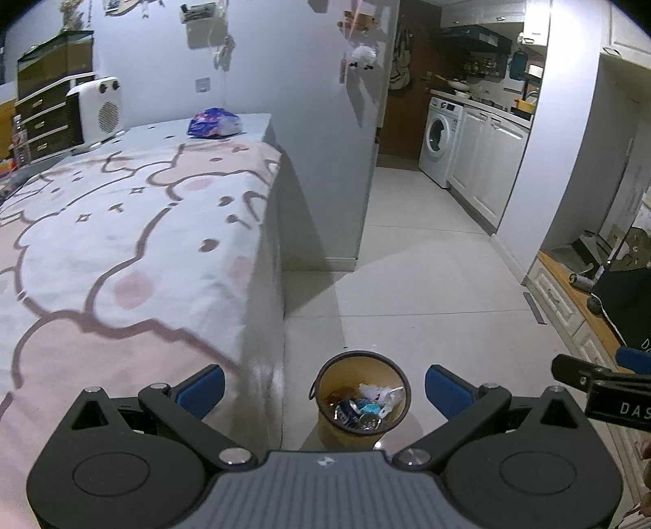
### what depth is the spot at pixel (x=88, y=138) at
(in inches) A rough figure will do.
approx. 25 in

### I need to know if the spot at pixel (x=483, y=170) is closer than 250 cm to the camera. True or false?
true

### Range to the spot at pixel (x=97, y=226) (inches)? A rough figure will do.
approx. 12 in

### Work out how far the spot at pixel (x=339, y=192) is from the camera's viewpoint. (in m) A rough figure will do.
approx. 1.24 m

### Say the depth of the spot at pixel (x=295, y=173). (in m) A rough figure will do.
approx. 1.15 m

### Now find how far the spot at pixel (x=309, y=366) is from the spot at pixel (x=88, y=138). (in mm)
approx. 1102 mm

